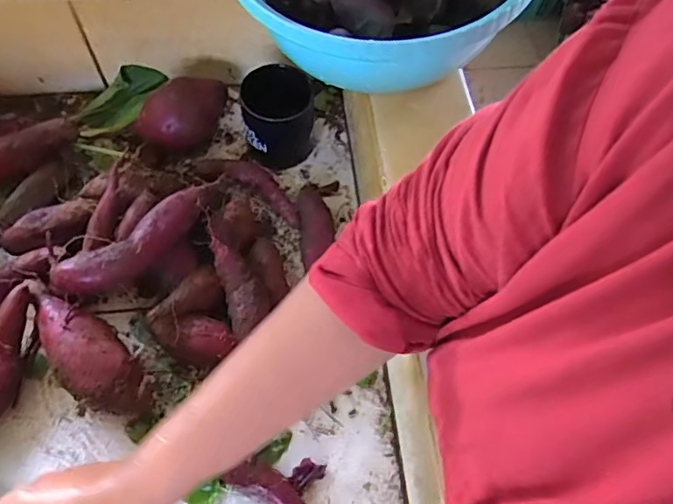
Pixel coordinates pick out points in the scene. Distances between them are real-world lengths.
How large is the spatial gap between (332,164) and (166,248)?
239 millimetres

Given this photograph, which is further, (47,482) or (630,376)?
(47,482)

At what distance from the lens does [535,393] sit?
24.6cm

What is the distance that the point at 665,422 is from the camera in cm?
20.1

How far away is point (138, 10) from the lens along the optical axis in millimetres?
610

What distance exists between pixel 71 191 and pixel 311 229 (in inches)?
11.34

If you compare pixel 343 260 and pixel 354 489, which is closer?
pixel 343 260

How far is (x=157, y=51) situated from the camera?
0.667 m

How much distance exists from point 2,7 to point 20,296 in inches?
12.66

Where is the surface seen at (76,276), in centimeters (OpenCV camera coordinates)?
(-23.8, 2.3, 49.9)

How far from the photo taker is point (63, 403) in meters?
0.526

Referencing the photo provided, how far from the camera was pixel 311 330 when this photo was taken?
14.12 inches

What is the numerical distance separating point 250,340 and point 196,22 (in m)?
0.437

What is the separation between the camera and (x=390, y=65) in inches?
18.41

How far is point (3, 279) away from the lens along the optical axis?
0.552 meters

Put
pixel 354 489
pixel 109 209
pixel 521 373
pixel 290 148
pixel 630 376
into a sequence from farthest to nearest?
pixel 290 148
pixel 109 209
pixel 354 489
pixel 521 373
pixel 630 376

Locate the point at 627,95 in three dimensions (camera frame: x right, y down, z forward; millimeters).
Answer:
(106, -57, 201)

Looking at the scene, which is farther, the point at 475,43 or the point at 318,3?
the point at 318,3

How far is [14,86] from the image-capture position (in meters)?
0.690

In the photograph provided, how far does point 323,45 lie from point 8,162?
402mm

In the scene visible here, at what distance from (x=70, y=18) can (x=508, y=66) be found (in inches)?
64.48

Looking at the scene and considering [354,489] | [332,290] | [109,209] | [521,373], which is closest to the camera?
[521,373]

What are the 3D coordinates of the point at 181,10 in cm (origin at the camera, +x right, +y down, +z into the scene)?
(-17.4, -27.1, 61.4)
